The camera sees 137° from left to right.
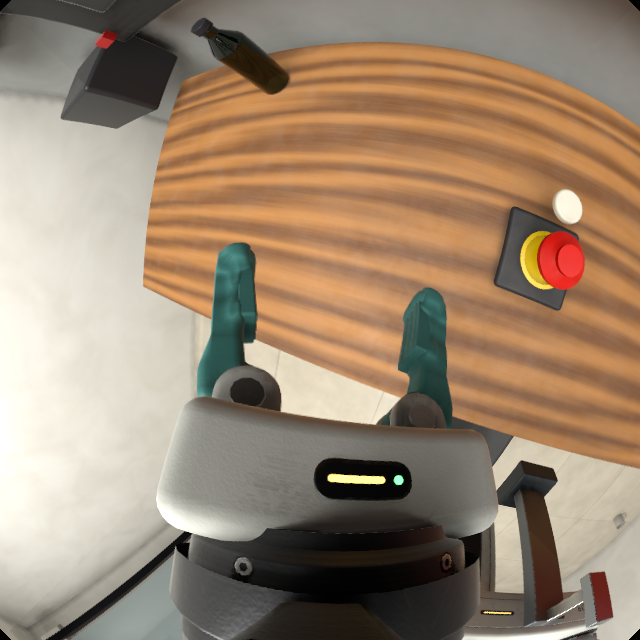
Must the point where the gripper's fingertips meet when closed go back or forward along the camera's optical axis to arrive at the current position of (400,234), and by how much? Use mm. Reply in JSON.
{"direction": "forward", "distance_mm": 244}

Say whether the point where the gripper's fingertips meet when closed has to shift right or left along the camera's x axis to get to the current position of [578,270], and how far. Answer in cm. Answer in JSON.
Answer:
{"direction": "right", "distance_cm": 27.8}

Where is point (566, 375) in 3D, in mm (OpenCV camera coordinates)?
(392, 88, 292)

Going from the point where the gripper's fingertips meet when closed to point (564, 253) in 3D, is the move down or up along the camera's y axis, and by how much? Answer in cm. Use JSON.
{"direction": "up", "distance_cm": 5.5}

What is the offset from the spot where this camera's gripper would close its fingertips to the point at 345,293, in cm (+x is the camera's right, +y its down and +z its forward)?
(3.3, -2.4, 29.8)

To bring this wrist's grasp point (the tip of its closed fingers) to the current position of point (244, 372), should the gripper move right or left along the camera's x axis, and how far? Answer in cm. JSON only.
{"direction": "left", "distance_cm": 2.7}

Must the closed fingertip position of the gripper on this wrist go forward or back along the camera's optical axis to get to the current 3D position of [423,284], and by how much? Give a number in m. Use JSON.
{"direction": "forward", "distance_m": 0.246}

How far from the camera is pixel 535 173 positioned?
0.257m

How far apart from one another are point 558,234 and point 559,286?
60 mm

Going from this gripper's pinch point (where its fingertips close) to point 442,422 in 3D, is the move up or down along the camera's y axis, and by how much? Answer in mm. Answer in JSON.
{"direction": "down", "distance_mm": 48}

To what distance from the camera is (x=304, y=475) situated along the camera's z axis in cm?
4.1

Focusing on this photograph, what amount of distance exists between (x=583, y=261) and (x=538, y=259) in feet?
0.210

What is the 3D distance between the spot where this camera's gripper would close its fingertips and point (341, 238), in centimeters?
30.3

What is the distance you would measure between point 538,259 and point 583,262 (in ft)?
0.210

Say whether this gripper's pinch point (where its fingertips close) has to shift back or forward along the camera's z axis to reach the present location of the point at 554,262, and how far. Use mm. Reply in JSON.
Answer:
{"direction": "forward", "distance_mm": 91}

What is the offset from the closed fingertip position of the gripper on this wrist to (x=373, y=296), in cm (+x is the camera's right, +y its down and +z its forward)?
(7.4, -1.8, 28.1)

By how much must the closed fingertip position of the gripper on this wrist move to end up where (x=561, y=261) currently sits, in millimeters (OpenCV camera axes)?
(255, -46, 81)

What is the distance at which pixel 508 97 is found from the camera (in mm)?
236

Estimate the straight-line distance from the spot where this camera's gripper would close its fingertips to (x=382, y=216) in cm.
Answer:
29.6

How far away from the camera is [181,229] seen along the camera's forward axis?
1.781ft
